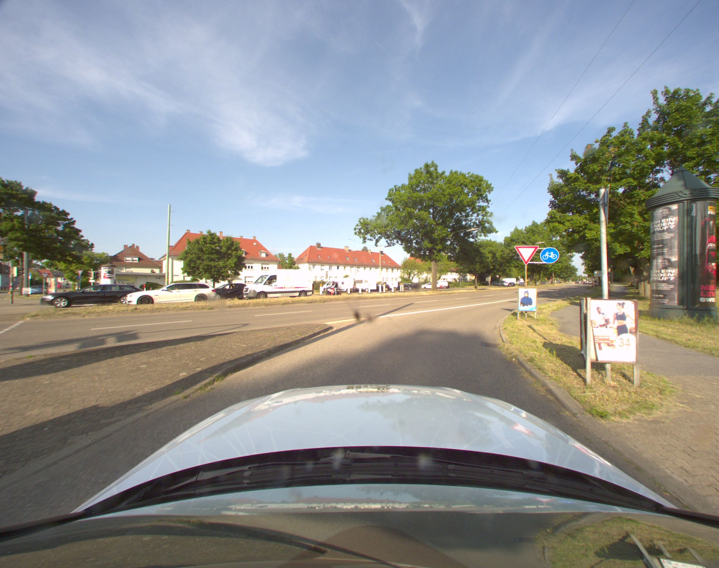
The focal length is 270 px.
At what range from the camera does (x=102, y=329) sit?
341 inches

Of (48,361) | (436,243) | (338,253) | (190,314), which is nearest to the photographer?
(48,361)

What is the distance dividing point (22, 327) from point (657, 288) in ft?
71.6

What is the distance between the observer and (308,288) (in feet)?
79.4

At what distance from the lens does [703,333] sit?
7.08m

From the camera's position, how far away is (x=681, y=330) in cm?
750

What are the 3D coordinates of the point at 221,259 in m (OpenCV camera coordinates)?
(-21.03, -3.39, 39.54)

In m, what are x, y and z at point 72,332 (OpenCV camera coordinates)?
(-8.76, 1.50, 8.07)

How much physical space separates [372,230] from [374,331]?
22.0 metres

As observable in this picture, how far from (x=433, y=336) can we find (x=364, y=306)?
9.58 meters

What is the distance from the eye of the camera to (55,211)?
36.2 m

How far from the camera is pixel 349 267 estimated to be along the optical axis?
74134 mm

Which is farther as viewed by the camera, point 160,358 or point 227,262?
point 227,262

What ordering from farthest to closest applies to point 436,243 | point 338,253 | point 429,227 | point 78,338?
point 338,253 > point 436,243 > point 429,227 > point 78,338

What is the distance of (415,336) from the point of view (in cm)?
788

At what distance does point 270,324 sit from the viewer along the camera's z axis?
975cm

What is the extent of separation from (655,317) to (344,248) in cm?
7142

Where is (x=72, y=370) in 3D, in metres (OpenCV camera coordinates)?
(-4.87, 1.45, 4.48)

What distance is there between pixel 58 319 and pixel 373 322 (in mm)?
12532

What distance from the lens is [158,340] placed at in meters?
7.14

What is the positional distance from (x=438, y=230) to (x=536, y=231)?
4158cm

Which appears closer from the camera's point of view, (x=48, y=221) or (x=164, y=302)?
(x=164, y=302)

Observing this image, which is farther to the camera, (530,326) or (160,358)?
(530,326)
